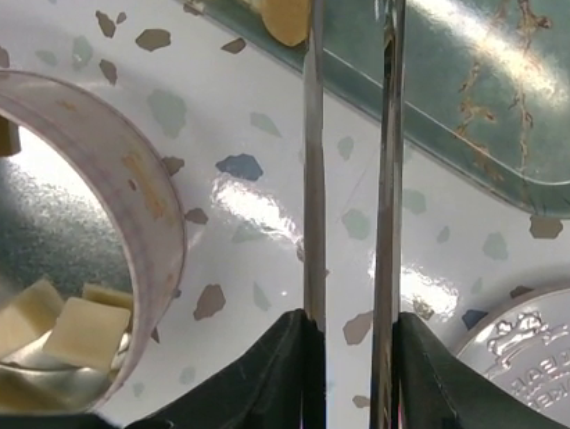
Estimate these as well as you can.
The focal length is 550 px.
range to pixel x=254, y=375 (cm) = 10
range to pixel x=99, y=143 (cm) = 20
range to pixel x=285, y=168 (cm) = 24
range to pixel x=115, y=118 (cm) = 23
range to pixel x=565, y=170 (cm) = 23
range to pixel x=161, y=39 (cm) = 23
pixel x=205, y=358 distance to camera (cm) = 27
straight-line distance pixel x=161, y=39 to pixel x=285, y=168 (cm) = 7
